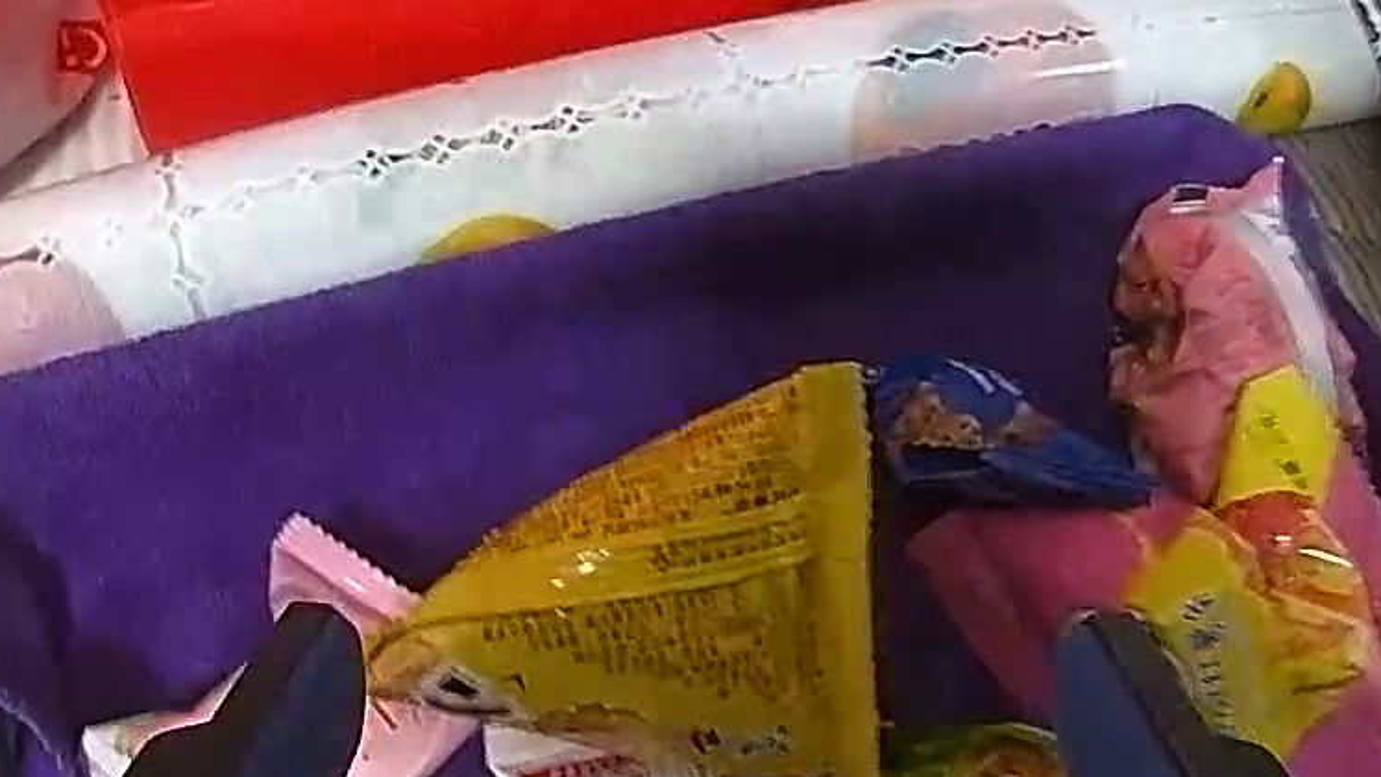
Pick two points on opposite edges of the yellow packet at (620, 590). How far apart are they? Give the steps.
Actual size ≈ 6.8 cm
Edge pixels: (425, 597), (868, 582)
Size in the image = √((868 - 425)² + (597 - 582)²) = 443 px
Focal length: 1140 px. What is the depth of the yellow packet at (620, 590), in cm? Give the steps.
Distance from the camera = focal length × actual size / size in the image = 1140 × 6.8 / 443 = 17.5 cm
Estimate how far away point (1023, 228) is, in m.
0.278
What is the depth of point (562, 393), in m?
0.239
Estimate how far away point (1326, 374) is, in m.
0.220
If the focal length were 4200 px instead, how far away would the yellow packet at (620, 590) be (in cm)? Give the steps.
Distance from the camera = focal length × actual size / size in the image = 4200 × 6.8 / 443 = 64.5 cm
